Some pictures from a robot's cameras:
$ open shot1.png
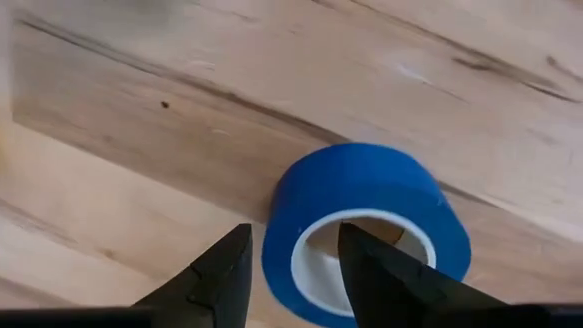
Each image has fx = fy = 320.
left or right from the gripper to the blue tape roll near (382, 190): Right.
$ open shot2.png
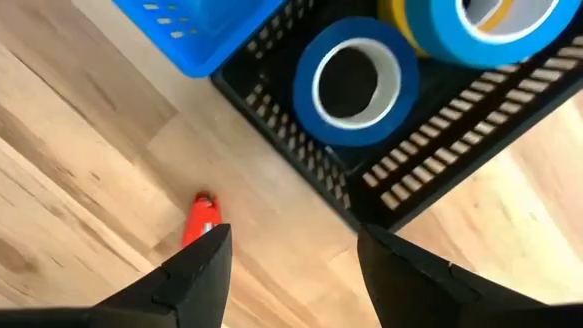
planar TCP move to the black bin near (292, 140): Left by 0 cm / up by 2 cm.
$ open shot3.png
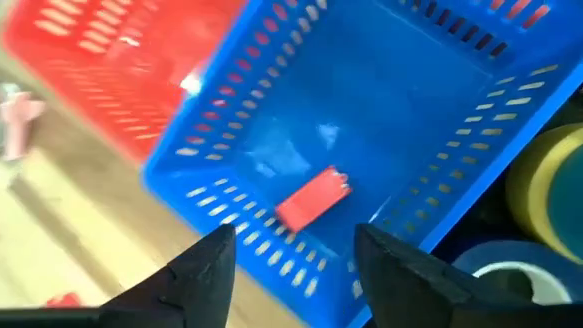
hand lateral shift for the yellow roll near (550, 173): Right by 10 cm.
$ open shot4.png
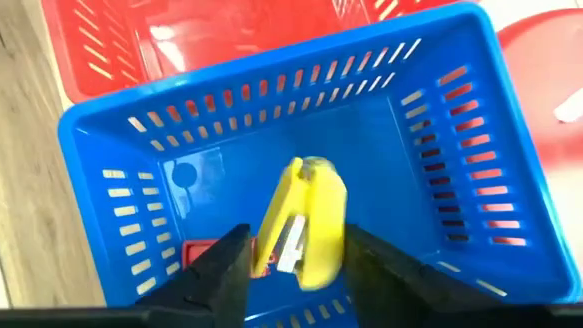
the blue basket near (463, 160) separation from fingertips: 8 cm.
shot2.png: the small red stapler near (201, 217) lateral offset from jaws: Left by 5 cm.
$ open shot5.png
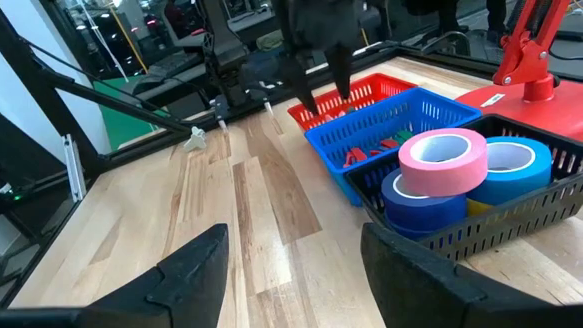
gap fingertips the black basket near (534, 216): 21 cm.
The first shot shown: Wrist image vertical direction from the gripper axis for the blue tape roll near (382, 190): Up.
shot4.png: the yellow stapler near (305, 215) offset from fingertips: Right by 0 cm / up by 1 cm / back by 1 cm.
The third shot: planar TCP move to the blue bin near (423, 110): Right by 7 cm / up by 3 cm.
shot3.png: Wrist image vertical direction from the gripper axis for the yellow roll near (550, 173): Up.
